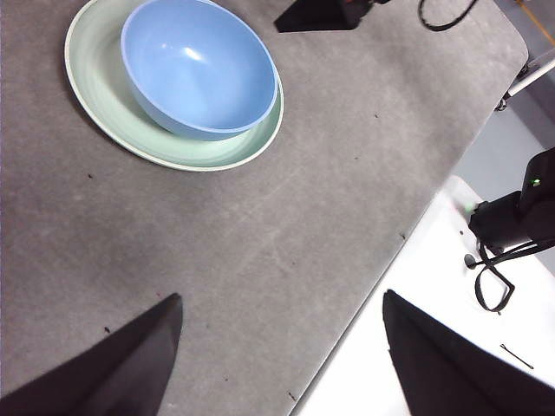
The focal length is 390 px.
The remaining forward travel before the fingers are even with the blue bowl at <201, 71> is 13 in.
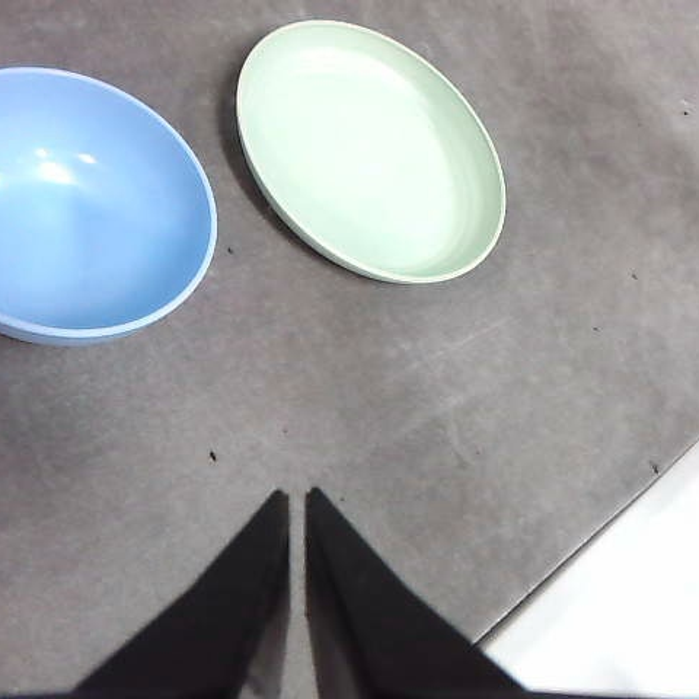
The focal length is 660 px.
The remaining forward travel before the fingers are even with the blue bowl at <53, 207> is 9 in.
